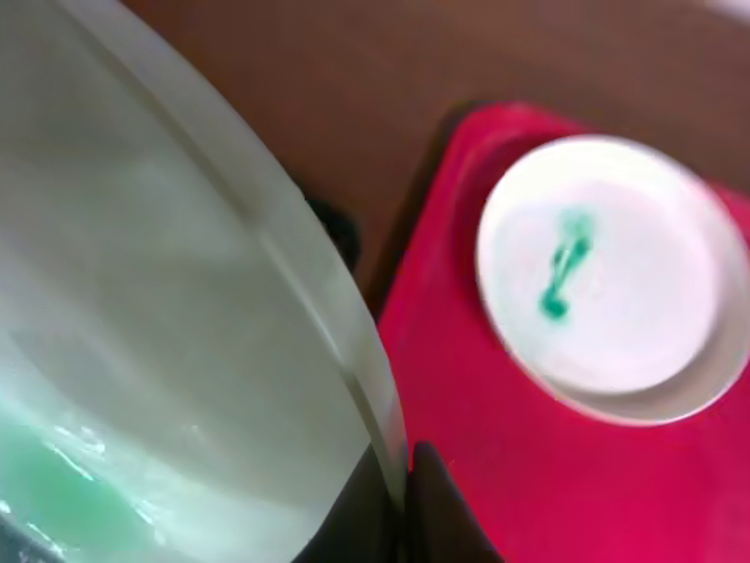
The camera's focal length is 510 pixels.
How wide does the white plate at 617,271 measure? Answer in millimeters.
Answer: Approximately 186 mm.
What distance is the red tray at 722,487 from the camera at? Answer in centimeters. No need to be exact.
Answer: Estimated at 30 cm.
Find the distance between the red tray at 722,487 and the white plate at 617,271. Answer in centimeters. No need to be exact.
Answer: roughly 14 cm
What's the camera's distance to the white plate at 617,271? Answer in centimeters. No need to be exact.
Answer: 34 cm from the camera.
